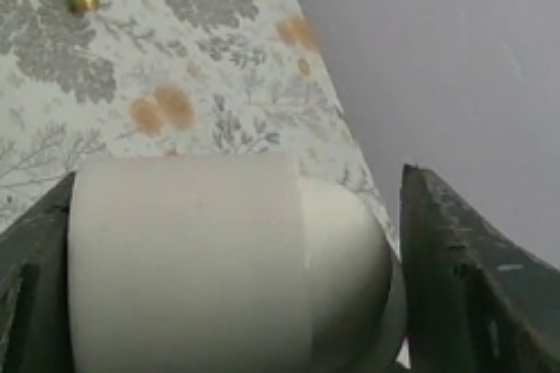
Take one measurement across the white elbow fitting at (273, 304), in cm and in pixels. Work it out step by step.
Actual span: about 4.7 cm
Edges: (71, 304), (403, 304)
Span in the image = 403 - 71 = 332 px
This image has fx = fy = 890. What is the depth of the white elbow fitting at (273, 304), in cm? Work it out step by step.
Depth = focal length * actual span / span in the image = 890 * 4.7 / 332 = 12.6 cm
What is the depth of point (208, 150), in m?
0.686
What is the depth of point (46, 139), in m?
0.554
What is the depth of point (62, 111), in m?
0.578
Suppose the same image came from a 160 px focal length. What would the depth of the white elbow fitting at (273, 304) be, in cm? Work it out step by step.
Depth = focal length * actual span / span in the image = 160 * 4.7 / 332 = 2.3 cm
